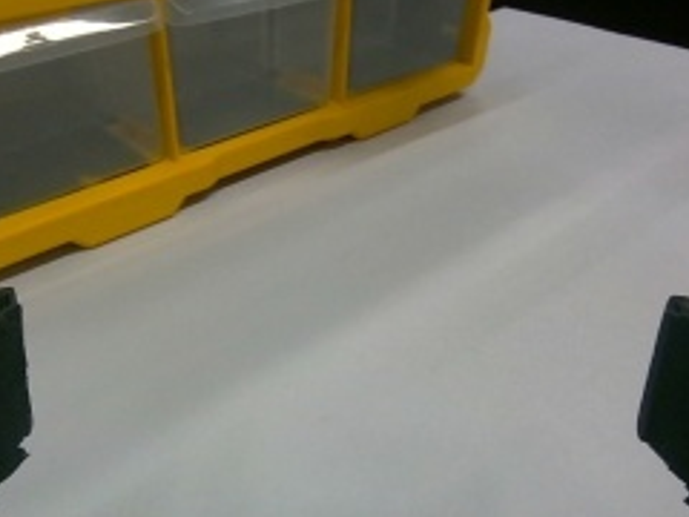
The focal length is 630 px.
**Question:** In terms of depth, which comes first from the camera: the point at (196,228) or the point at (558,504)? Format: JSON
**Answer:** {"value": "point at (558,504)"}

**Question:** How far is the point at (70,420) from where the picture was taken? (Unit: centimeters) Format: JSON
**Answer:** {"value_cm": 21.1}

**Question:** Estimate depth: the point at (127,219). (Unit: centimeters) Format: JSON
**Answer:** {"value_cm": 30.4}

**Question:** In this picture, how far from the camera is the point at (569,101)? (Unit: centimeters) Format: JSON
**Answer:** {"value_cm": 48.3}

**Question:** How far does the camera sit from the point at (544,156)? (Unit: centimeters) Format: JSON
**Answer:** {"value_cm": 40.9}

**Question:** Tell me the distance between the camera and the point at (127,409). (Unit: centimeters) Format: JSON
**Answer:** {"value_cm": 21.9}

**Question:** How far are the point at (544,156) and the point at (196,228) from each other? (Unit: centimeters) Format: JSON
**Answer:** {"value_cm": 22.5}

